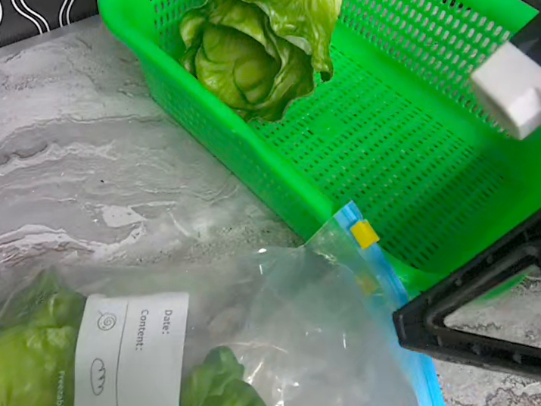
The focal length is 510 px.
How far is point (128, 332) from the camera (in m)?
0.248
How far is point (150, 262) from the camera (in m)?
0.397
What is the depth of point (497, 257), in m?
0.210
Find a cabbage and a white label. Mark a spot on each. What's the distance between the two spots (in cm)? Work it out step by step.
Cabbage: at (257, 33), depth ~ 39.1 cm
White label: at (141, 380), depth ~ 23.5 cm
Difference across the image ~ 22.1 cm
Depth difference = 39.1 - 23.5 = 15.6 cm
Total distance = sqrt(difference across the image**2 + depth difference**2) = sqrt(22.1**2 + 15.6**2) = 27.1 cm
